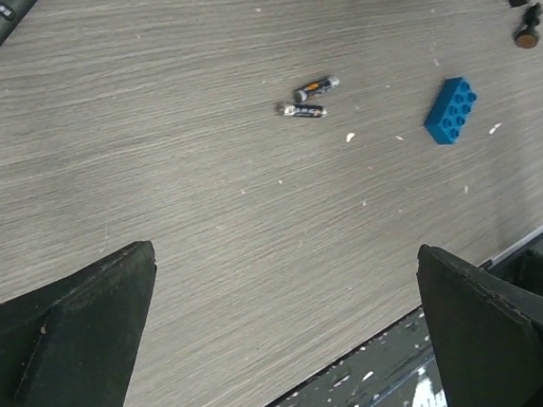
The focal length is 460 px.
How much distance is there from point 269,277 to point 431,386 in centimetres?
25.5

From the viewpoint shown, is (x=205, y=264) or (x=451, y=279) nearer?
(x=451, y=279)

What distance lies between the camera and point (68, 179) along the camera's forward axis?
0.280 metres

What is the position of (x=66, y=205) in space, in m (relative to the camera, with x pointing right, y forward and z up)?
(-0.123, 0.280, -0.001)

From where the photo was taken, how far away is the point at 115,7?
286 mm

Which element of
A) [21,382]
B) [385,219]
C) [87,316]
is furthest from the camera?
[385,219]

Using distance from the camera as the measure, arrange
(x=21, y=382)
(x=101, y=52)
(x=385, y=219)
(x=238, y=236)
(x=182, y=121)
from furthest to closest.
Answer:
(x=385, y=219)
(x=238, y=236)
(x=182, y=121)
(x=101, y=52)
(x=21, y=382)

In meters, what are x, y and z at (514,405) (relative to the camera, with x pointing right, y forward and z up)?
(0.046, 0.083, -0.038)

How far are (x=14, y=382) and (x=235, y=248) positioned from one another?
0.270 metres

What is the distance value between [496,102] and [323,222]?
292 millimetres

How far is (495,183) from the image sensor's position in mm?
535

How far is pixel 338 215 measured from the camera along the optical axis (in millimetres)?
400

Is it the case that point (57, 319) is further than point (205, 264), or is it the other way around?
point (205, 264)

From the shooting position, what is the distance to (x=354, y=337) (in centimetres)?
42.3

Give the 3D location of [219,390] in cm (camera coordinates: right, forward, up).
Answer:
(-3.9, 34.9, -14.2)

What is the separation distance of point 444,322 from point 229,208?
9.25 inches

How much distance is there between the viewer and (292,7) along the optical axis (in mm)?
358

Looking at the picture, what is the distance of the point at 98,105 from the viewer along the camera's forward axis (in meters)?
0.286

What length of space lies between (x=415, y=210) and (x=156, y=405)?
0.295 metres

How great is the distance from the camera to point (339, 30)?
385 mm

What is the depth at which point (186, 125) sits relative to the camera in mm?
318

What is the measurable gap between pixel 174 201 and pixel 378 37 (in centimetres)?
24.2

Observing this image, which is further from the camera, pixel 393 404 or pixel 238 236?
pixel 393 404
